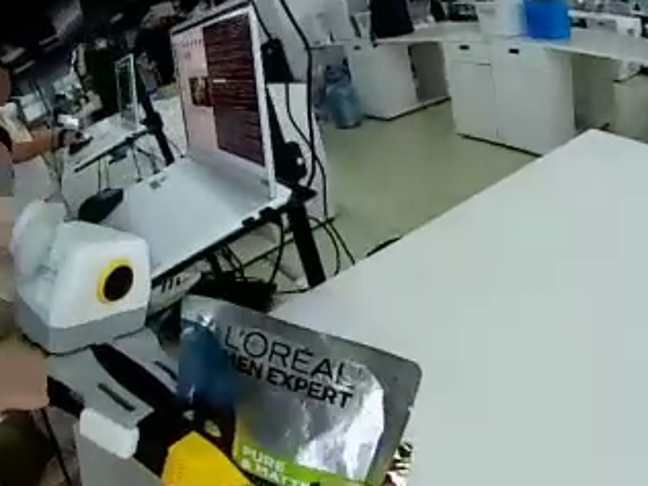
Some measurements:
Prompt: How much distance separates the camera from the spot at pixel 443,286? (in millimeters) Roughly is fine. Tell me briefly.
Response: Its depth is about 521 millimetres.

Prompt: How much distance separates the camera from the spot at pixel 405,353? (in millimeters) Roughly is fine. Tell me briefly.
Response: Its depth is about 441 millimetres.

Prompt: How much distance separates the camera from the spot at pixel 341,308? (in millimeters) Roughly is fine. Tell me briefly.
Response: Its depth is about 528 millimetres.

Prompt: How much distance separates the camera from the spot at pixel 507,390? (in millimeters) Roughly is fine. Tell me briefly.
Response: Its depth is about 366 millimetres.

Prompt: How much distance separates the camera from the spot at pixel 487,35? (in millimeters) Roughly is fine. Tell me briefly.
Response: Its depth is about 2398 millimetres.

Prompt: How much distance separates the camera from the spot at pixel 577,107? (in millimeters) Roughly is fine. Tell me briefly.
Response: Its depth is about 2395 millimetres.

